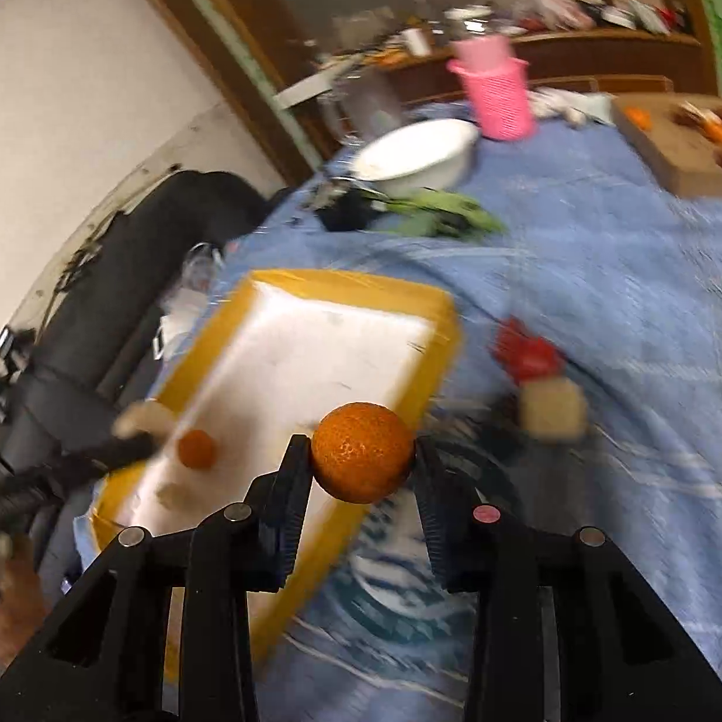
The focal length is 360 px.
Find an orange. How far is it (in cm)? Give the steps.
Position in the image: (361, 446)
Edge pixels: (311, 453), (412, 453)
Span in the image = 412 - 311 = 101 px
Physical span: about 3.2 cm
Depth = focal length * physical span / span in the image = 360 * 3.2 / 101 = 11.4 cm
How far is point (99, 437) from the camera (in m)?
0.79
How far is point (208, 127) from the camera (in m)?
1.19
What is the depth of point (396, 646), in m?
0.14
